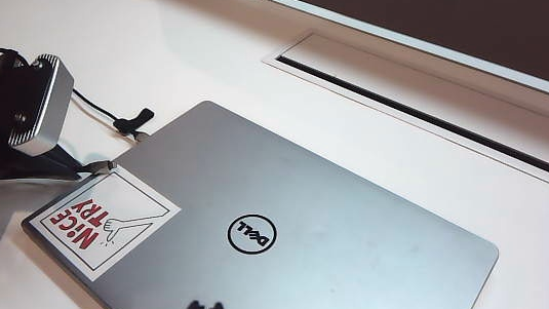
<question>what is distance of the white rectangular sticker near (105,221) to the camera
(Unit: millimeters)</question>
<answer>About 395 mm.</answer>
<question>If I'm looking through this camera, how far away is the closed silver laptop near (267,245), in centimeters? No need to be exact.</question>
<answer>I'd say 37 cm.</answer>
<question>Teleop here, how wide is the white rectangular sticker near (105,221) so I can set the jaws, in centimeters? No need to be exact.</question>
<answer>About 9 cm across.</answer>
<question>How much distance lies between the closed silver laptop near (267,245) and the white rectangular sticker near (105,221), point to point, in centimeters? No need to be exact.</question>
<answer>Roughly 14 cm.</answer>
